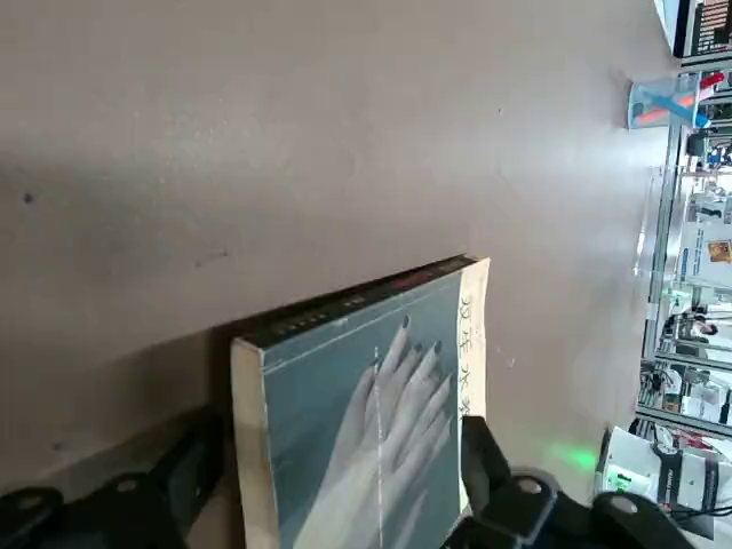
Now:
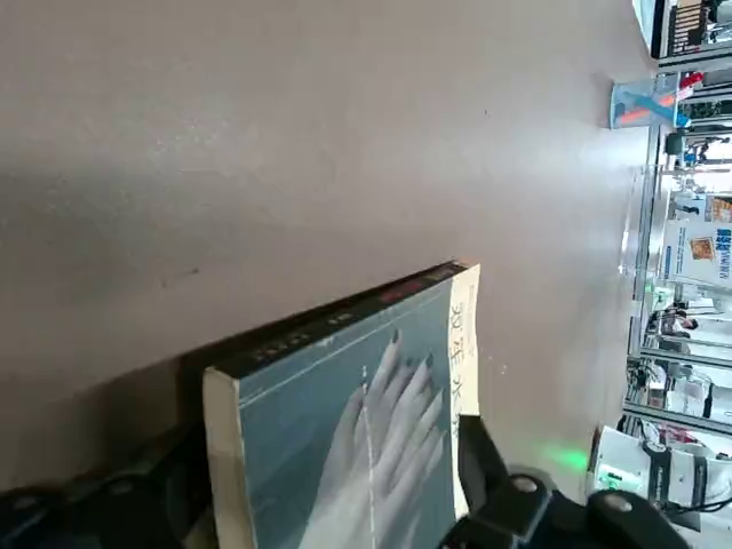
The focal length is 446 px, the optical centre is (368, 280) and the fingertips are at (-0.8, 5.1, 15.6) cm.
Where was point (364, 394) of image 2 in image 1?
[375, 373]
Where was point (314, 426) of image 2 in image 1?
[329, 399]
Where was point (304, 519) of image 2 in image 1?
[318, 484]
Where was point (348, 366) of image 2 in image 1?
[361, 346]
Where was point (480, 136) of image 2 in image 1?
[494, 135]
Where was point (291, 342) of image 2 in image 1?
[309, 320]
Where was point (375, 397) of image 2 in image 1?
[386, 377]
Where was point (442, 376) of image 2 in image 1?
[449, 363]
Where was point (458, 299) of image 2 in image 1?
[467, 290]
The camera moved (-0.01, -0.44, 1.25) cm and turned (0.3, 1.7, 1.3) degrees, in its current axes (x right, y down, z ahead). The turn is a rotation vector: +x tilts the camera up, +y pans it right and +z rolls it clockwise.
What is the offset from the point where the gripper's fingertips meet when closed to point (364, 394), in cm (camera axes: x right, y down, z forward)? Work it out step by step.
Same point in image 1: (375, 373)
Lens distortion: small
Without the rotation = (375, 373) rotated by (-0.3, -1.7, -1.3) degrees = (364, 375)
Disparity in y = 375 - 394 = -19 px
Pixels from centre = 375 - 280 = 95 px
Depth = (focal length · move down - pixels from centre · move ahead) / disparity = (446 · (-0.44) - 95 · 1.25) / (-19) = (-196.24 - 118.75) / (-19) = -314.99 / (-19) = 16.6 cm
Right of the camera = (x - centre x) · depth / focal length = (364 - 368) · 16.6 / 446 = -0.1 cm
Down from the camera = (y - centre y) · depth / focal length = (394 - 280) · 16.6 / 446 = 4.2 cm
From the fingertips = (right, down, depth) - fingertips = (-0.1, 4.2, 16.6) - (-0.8, 5.1, 15.6) = (0.7, -0.9, 1.0) cm
Would the fingertips close on that exact spot? maybe
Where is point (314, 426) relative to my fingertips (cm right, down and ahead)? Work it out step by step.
Same point in image 1: (329, 399)
Lens distortion: small
Without the rotation = (329, 399) rotated by (-0.3, -1.7, -1.3) degrees = (318, 403)
Disparity in y = 403 - 426 = -23 px
Pixels from centre = 403 - 280 = 123 px
Depth = (focal length · move down - pixels from centre · move ahead) / disparity = (446 · (-0.44) - 123 · 1.25) / (-23) = (-196.24 - 153.75) / (-23) = -349.99 / (-23) = 15.2 cm
Right of the camera = (x - centre x) · depth / focal length = (314 - 368) · 15.2 / 446 = -1.8 cm
Down from the camera = (y - centre y) · depth / focal length = (426 - 280) · 15.2 / 446 = 5.0 cm
From the fingertips = (right, down, depth) - fingertips = (-1.8, 5.0, 15.2) - (-0.8, 5.1, 15.6) = (-1.0, -0.1, -0.4) cm
Would the fingertips close on that exact spot? yes
